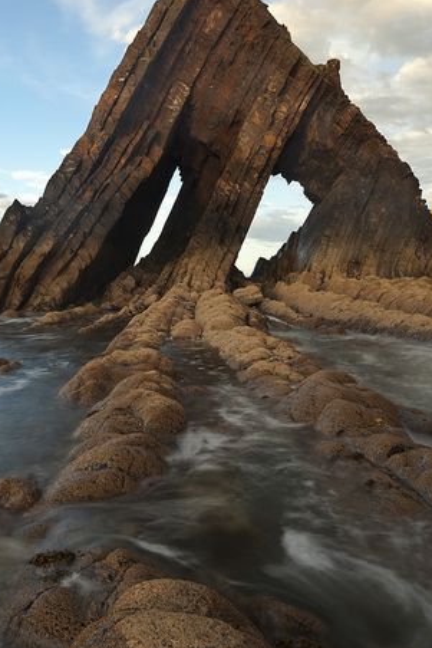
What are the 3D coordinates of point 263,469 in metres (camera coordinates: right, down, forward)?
(0.54, 1.66, 6.69)

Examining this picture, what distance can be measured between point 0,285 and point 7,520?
22.8 meters

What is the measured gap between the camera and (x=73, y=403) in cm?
996

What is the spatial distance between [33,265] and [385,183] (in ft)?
67.0

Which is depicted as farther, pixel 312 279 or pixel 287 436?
pixel 312 279

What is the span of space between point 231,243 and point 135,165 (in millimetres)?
6793

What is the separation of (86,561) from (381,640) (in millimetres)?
2137

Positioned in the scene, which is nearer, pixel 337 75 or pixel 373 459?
pixel 373 459

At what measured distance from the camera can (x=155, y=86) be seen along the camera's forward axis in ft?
90.1

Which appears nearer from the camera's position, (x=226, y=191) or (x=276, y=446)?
(x=276, y=446)

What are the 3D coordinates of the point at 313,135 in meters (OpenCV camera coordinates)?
(5.54, -10.74, 31.38)

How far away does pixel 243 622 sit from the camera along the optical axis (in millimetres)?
3415

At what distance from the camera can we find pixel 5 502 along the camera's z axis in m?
5.81

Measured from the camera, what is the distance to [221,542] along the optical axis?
505 centimetres

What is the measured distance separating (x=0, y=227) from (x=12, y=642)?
25389 mm

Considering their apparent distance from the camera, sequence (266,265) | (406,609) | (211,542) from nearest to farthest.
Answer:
(406,609) < (211,542) < (266,265)

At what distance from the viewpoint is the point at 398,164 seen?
33327 millimetres

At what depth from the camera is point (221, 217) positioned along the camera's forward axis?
30.1m

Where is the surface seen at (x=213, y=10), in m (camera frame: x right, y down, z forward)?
(-0.13, -16.18, 27.63)

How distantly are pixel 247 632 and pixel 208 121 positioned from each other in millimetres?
29180

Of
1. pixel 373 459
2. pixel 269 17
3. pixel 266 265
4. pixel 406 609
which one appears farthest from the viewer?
pixel 266 265

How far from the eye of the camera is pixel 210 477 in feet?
21.1

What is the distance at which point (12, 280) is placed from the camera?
87.3 feet
